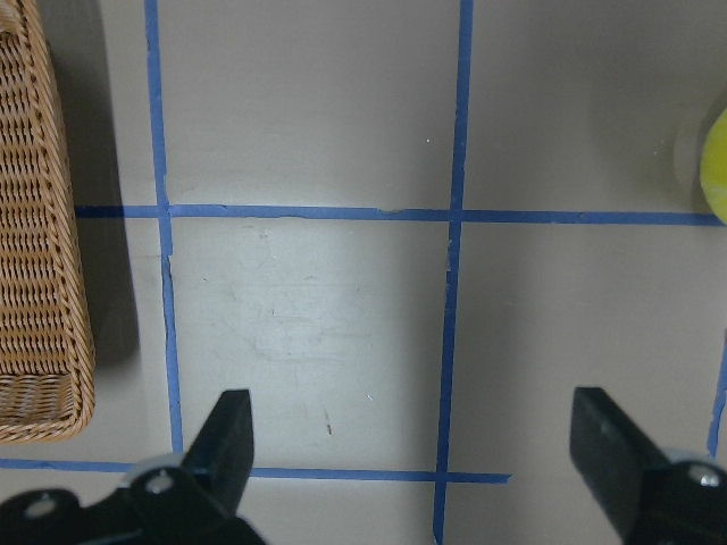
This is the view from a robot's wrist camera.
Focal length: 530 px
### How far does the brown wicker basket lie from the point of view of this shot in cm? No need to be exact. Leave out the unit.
46

